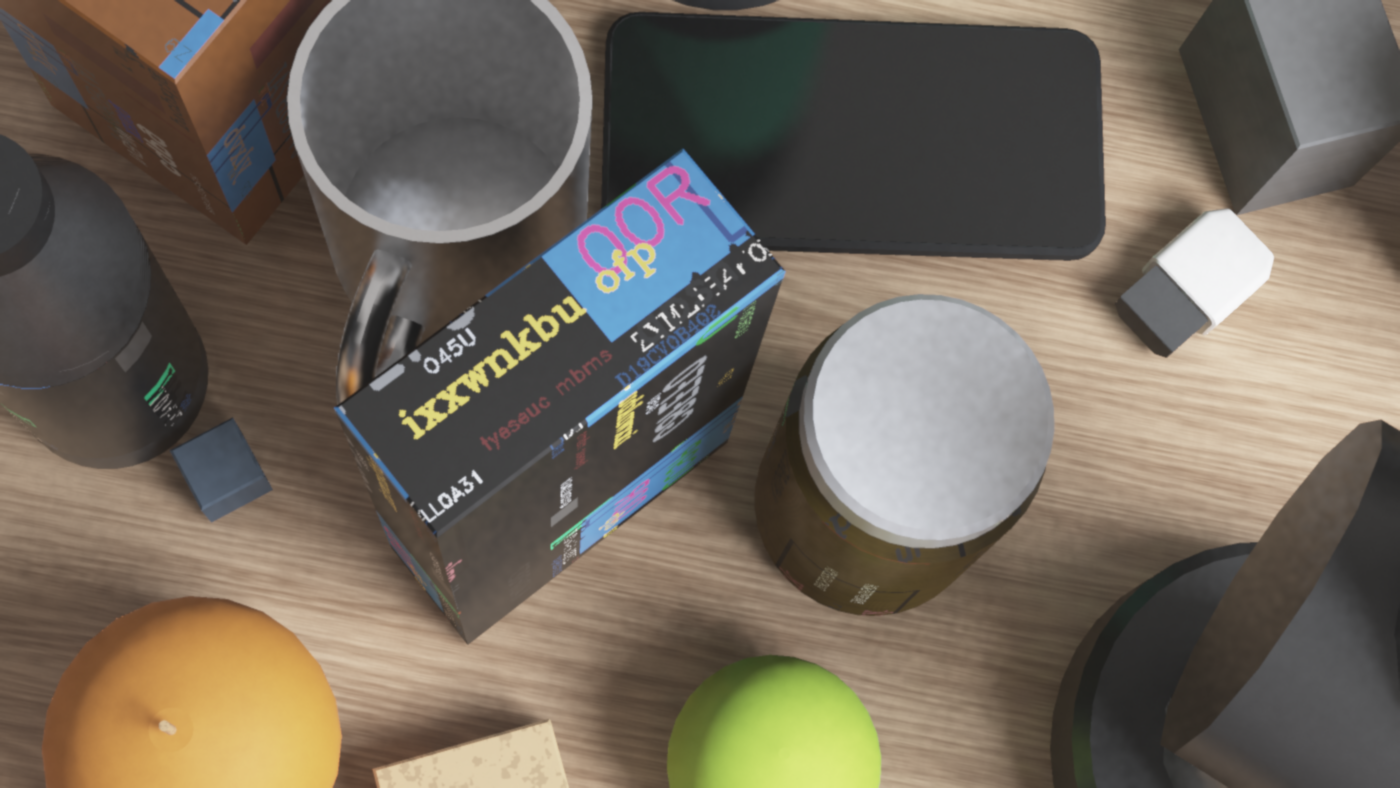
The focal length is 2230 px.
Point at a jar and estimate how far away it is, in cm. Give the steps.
Location: (903, 454)
Opposite edges: (809, 355), (988, 549)
Span in pixels = sqrt((988 - 809)**2 + (549 - 355)**2) = 264 px
Actual span ~ 6.5 cm
Distance from the camera = focal length * actual span / span in pixels = 2230 * 6.5 / 264 = 54.9 cm
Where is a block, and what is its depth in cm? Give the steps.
Location: (221, 470)
Opposite edges: (202, 434), (240, 506)
Span in pixels = sqrt((240 - 202)**2 + (506 - 434)**2) = 81 px
Actual span ~ 2.3 cm
Distance from the camera = focal length * actual span / span in pixels = 2230 * 2.3 / 81 = 63.3 cm
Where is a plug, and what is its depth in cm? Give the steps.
Location: (1195, 281)
Opposite edges: (1136, 334), (1250, 232)
Span in pixels = sqrt((1250 - 1136)**2 + (334 - 232)**2) = 153 px
Actual span ~ 4.5 cm
Distance from the camera = focal length * actual span / span in pixels = 2230 * 4.5 / 153 = 65.6 cm
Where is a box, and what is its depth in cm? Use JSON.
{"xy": [566, 395], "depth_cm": 46.8}
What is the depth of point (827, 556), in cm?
56.8
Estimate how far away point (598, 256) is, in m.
0.48
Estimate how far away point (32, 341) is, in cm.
51.5
